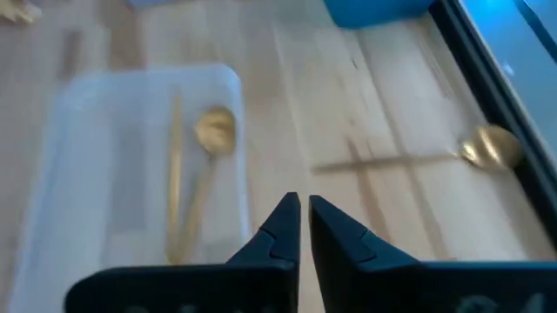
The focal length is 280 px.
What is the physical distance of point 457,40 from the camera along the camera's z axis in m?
0.296

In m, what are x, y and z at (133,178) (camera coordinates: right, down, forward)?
(-0.131, 0.019, 0.243)

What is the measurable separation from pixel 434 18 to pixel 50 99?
0.416 meters

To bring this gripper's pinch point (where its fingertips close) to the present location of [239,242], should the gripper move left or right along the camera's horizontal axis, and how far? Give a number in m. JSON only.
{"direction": "left", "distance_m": 0.046}

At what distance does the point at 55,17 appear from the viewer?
313 mm

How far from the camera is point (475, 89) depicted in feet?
0.919

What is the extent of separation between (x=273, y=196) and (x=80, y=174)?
170 millimetres

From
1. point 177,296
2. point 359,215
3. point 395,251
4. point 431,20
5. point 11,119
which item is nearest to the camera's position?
point 177,296

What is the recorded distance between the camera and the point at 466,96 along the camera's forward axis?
0.923 feet

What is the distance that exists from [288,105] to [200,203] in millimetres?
122

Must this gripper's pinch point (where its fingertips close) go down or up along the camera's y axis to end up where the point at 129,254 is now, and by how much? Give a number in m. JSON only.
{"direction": "down", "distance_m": 0.058}

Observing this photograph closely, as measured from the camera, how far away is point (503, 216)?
235 mm

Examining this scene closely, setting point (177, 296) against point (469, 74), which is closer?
point (177, 296)

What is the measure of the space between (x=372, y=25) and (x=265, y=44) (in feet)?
0.401

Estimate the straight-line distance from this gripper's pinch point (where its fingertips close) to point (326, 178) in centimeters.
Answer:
14.0

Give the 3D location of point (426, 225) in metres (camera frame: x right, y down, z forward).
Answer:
(0.117, 0.057, 0.232)

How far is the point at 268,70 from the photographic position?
290 mm

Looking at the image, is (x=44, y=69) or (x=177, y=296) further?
(x=44, y=69)

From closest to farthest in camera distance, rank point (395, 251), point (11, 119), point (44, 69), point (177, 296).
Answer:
point (177, 296), point (395, 251), point (11, 119), point (44, 69)

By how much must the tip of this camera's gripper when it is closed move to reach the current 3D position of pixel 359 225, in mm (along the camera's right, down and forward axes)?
(10, 0, -32)

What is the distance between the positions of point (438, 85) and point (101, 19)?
1.225ft

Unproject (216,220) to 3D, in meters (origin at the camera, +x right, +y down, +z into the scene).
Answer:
(-0.056, 0.053, 0.231)

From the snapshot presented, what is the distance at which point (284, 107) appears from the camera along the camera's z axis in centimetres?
27.4

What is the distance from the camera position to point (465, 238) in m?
0.228

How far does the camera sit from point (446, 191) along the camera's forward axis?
0.243 m

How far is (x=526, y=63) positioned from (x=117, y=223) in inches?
16.79

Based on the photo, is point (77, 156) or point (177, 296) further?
point (77, 156)
